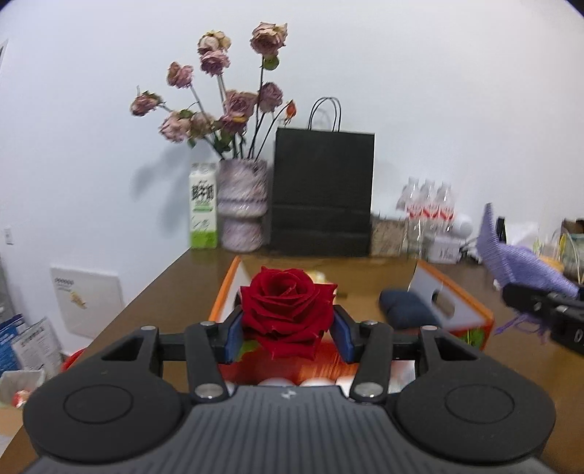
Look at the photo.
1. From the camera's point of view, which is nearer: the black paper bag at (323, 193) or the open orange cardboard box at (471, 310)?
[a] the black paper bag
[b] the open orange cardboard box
b
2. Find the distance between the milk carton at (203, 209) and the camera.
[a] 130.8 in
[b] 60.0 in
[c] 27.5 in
c
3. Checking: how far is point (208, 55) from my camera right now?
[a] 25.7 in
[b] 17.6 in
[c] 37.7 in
b
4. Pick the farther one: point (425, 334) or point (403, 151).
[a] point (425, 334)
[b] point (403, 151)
b
